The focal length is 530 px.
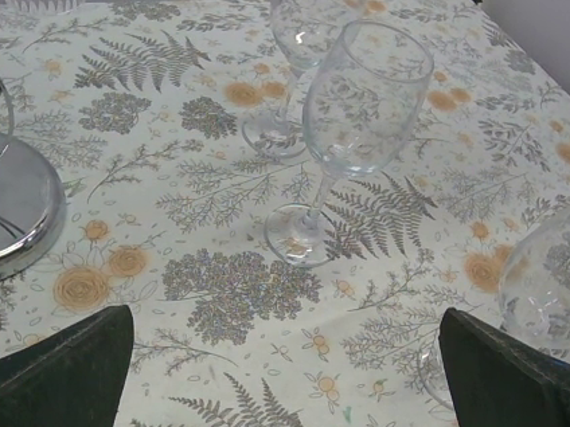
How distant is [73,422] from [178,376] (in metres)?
0.273

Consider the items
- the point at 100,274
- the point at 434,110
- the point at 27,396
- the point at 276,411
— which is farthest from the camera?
the point at 434,110

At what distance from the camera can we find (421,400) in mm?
403

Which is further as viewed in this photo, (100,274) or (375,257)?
(375,257)

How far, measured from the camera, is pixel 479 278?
50.2 cm

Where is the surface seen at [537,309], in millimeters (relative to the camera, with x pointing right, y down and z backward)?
(150, 57, -307)

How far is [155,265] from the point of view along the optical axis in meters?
0.423

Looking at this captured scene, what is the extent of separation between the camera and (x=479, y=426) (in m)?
0.117

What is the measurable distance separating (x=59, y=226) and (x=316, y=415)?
0.246m

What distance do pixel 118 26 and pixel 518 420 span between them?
61.4 centimetres

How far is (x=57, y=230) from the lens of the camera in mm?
412

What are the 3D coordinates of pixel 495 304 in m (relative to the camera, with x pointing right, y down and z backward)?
(0.198, 0.085, -0.487)

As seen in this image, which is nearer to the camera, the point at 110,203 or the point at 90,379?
the point at 90,379

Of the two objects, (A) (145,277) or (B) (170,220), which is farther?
(B) (170,220)

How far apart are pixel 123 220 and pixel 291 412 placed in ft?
0.682

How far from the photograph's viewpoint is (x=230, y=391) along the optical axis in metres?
0.370

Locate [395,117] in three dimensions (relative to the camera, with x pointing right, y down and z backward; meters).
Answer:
(0.070, -0.060, -0.338)

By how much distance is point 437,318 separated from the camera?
45.9 cm

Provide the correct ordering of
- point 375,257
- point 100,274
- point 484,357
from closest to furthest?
point 484,357 < point 100,274 < point 375,257

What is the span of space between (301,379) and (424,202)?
249 millimetres

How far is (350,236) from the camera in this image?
0.494 metres

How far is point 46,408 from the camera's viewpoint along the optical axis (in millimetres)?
95

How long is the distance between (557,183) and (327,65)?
42.4 cm
